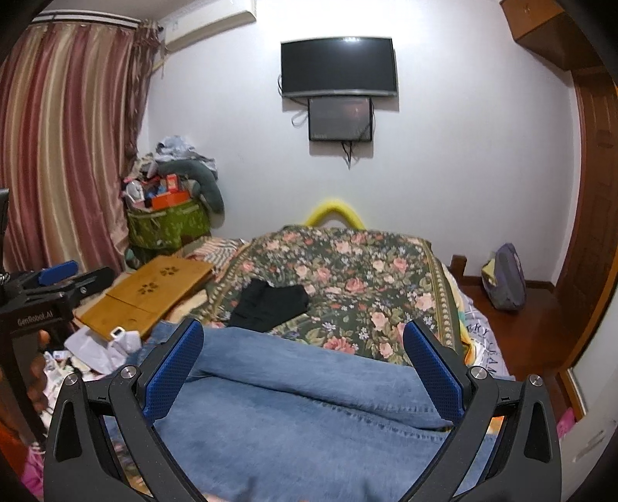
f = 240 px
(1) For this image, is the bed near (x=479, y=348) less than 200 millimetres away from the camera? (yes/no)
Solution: No
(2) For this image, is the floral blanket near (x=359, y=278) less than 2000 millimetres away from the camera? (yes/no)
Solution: Yes
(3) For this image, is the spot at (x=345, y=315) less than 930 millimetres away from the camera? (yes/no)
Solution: Yes
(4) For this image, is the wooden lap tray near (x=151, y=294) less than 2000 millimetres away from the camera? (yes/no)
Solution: Yes
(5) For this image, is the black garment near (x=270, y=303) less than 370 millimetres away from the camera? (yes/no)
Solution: No
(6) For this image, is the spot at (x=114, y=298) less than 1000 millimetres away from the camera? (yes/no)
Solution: Yes
